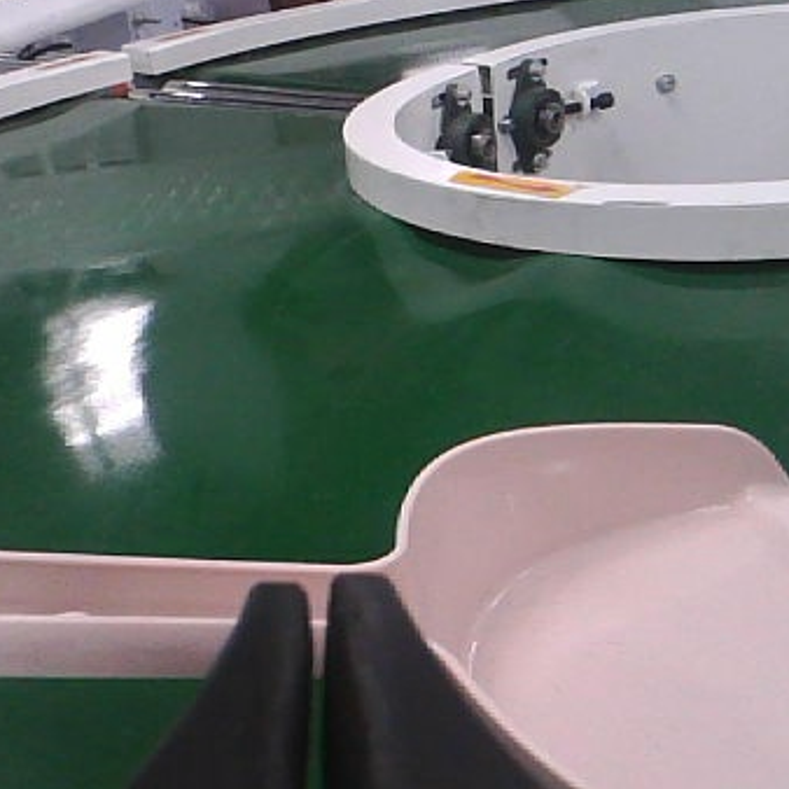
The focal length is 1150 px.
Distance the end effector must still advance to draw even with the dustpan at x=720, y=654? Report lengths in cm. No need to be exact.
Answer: about 19 centimeters
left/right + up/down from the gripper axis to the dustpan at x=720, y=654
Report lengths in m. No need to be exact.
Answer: right 0.12 meters / down 0.14 meters
